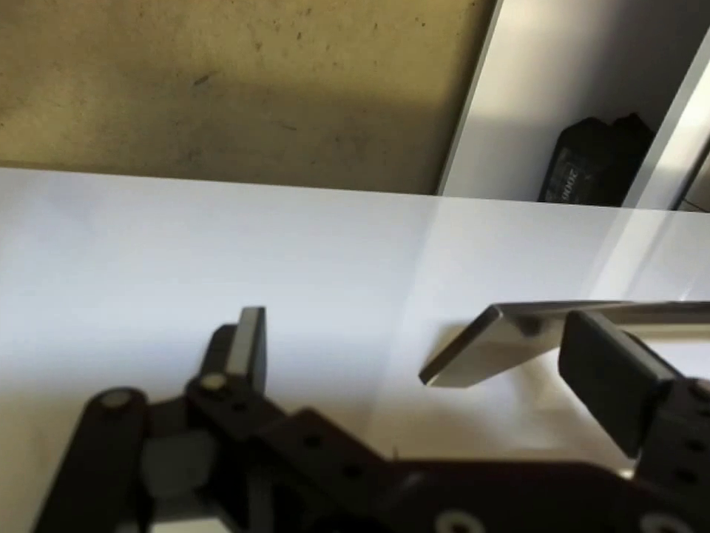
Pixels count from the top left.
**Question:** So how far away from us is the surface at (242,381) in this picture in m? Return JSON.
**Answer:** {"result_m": 0.116}

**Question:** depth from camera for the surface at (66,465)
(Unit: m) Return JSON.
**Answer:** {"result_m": 0.087}

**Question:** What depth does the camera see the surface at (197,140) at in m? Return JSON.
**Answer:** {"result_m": 0.965}

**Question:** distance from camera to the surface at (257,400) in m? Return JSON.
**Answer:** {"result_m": 0.110}

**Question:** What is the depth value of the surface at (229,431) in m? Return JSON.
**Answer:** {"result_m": 0.100}

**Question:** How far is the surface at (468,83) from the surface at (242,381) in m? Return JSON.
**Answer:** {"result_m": 1.054}

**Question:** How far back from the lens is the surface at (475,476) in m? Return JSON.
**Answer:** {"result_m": 0.094}

